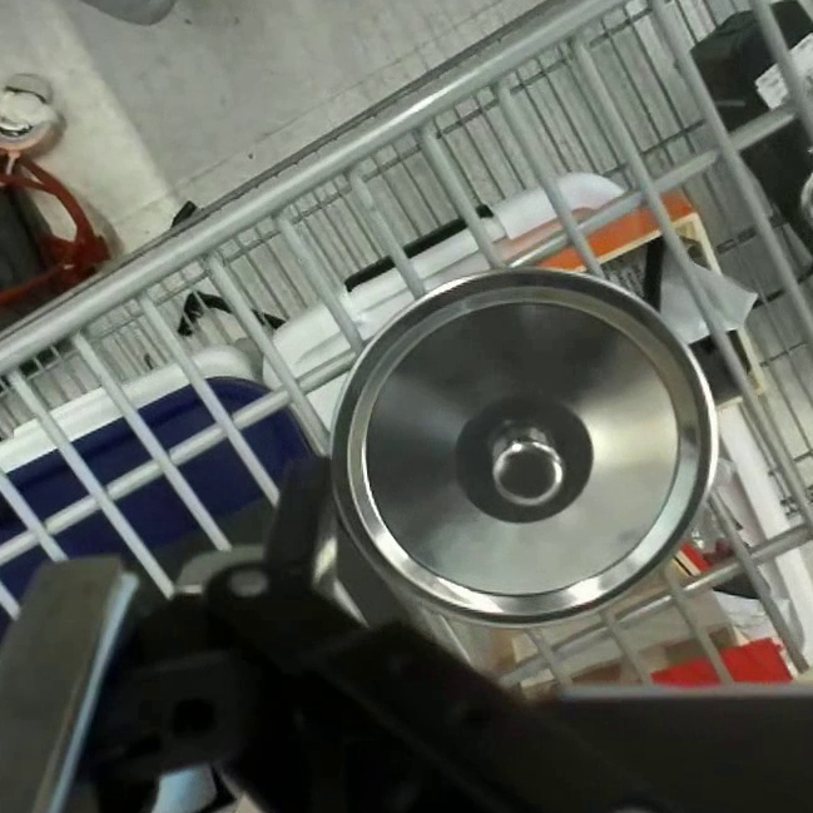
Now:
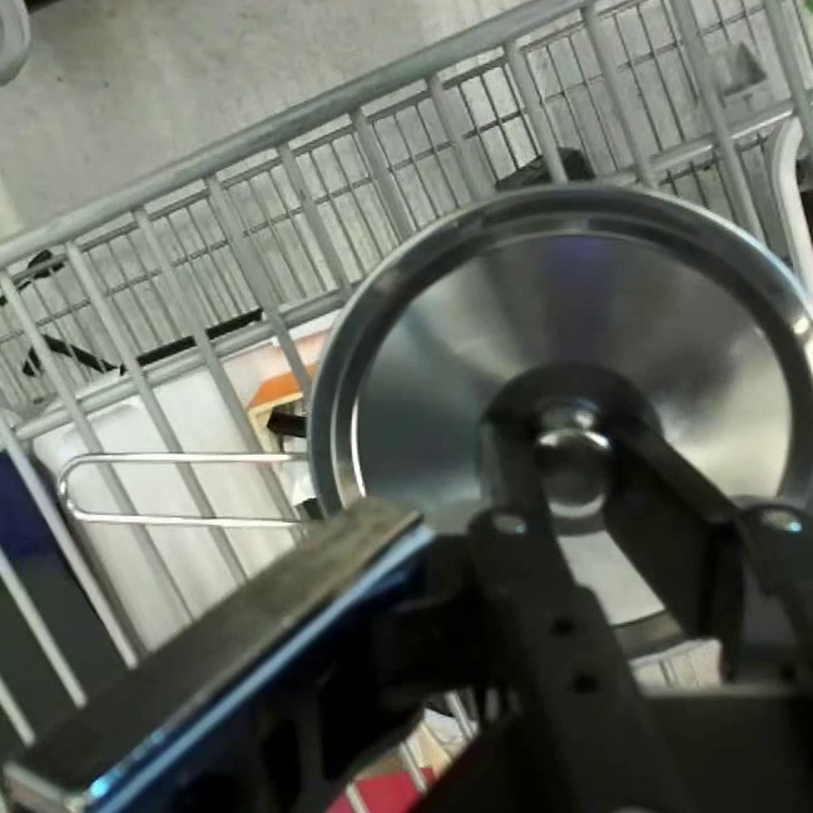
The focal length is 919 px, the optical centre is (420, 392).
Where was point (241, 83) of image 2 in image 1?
[374, 1]
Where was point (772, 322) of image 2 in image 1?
moved
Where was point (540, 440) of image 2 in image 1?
moved
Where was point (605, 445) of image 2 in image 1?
moved
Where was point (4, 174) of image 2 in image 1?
[139, 129]
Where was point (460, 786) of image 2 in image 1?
on the gripper
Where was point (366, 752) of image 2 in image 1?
on the gripper
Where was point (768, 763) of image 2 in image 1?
on the gripper
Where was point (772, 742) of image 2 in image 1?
on the gripper
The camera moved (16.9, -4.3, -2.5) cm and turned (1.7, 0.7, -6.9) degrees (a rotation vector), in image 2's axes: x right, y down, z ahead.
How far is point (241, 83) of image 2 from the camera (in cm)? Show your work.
Match in image 1: (374, 1)
Lens distortion: small
Corrected for the turn = (374, 1) rotated by (-1.7, -0.7, 6.9) degrees = (409, 29)
Parallax in x = 409 - 241 = 168 px
Pixels from centre = 409 - 420 = -11 px
Depth = (focal length * move right - pixels from centre * move ahead) / parallax = (919 * 16.9 - (-11) * (-2.5)) / 168 = (15531.1 - 27.5) / 168 = 15503.6 / 168 = 92.3 cm
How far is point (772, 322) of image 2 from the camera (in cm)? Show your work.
Match in image 1: it moved, so can't triangulate
Depth by eye: about 18.6 cm
